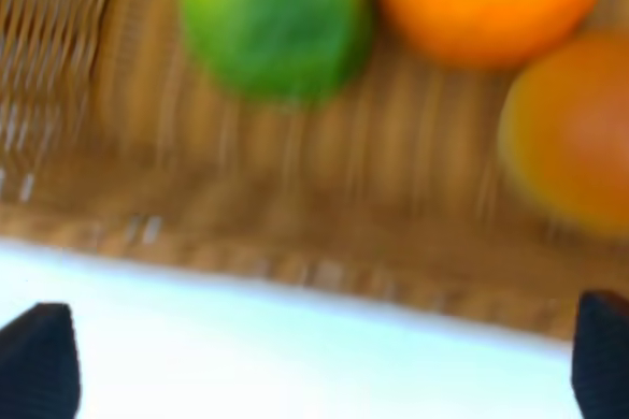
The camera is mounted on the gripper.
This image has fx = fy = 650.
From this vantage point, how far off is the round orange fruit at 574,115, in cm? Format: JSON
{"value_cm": 21.1}
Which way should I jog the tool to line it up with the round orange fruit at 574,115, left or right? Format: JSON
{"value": "right"}
